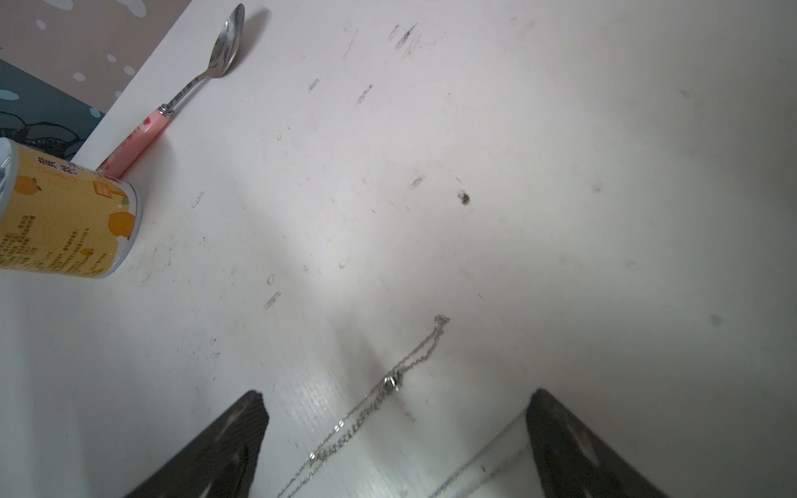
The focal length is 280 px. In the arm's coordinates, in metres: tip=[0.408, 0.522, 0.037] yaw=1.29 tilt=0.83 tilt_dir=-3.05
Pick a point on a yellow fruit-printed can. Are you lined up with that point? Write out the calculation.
Yellow fruit-printed can: at (64, 220)
Going straight down, the gripper lands at: (416, 394)
Error right in the image ≈ -0.215 m
Error up in the image ≈ 0.084 m
Image right, in the arm's axes = (cos(yaw), sin(yaw)) = (cos(1.29), sin(1.29)) = (0.277, 0.961)
Image up, in the arm's axes = (-sin(yaw), cos(yaw)) = (-0.961, 0.277)
Move = error right × image right + error up × image up = -0.215 × (0.277, 0.961) + 0.084 × (-0.961, 0.277) = (-0.140, -0.183) m
Goal = tip + move = (0.408, 0.522) + (-0.140, -0.183) = (0.268, 0.339) m
Distance to move = √((-0.140)² + (-0.183)²) = 0.230 m
Lined up (within 0.02 m)? 0.230 ≥ 0.02, so no
